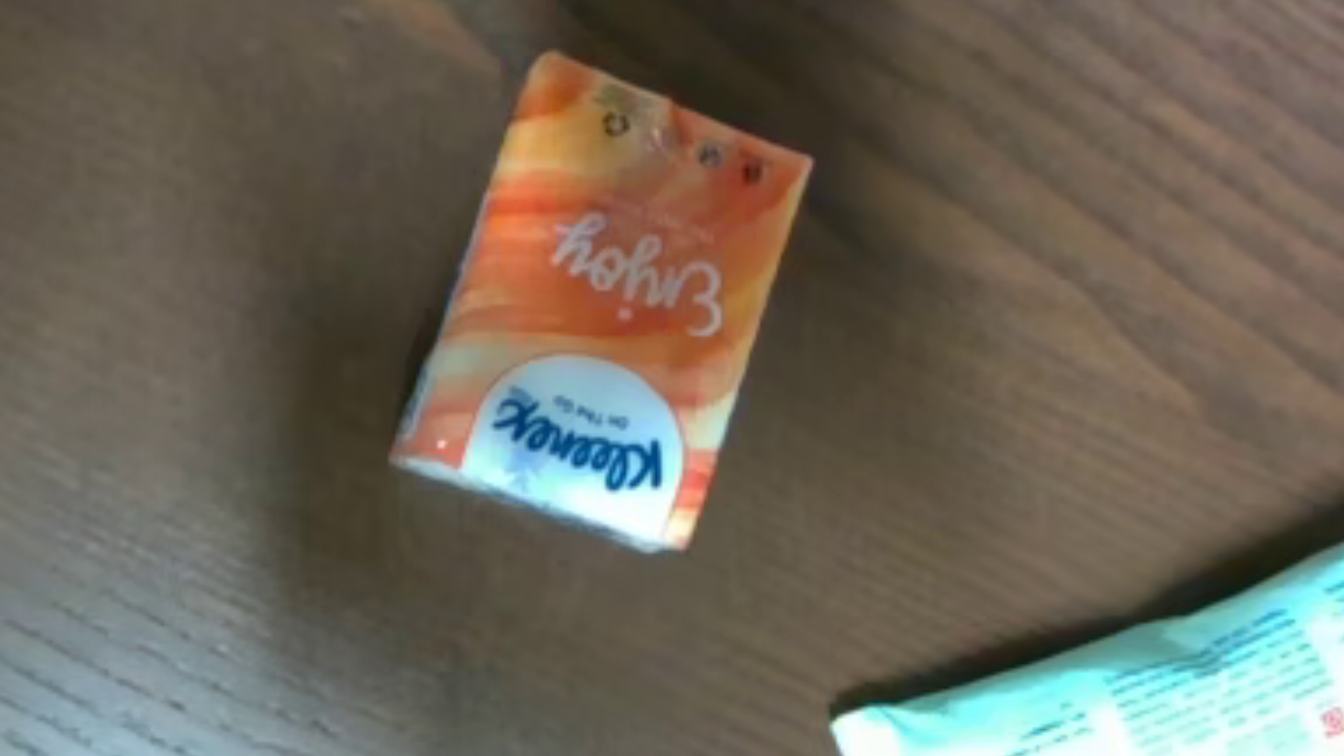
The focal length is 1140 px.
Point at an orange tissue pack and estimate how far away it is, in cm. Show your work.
Location: (589, 358)
Endpoints: (538, 505), (680, 109)
Size in pixels = sqrt((680 - 538)**2 + (505 - 109)**2) = 421 px
True size ~ 7.3 cm
Depth = focal length * true size / size in pixels = 1140 * 7.3 / 421 = 19.8 cm
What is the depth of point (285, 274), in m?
0.21
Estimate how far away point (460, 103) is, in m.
0.22
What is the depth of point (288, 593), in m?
0.21
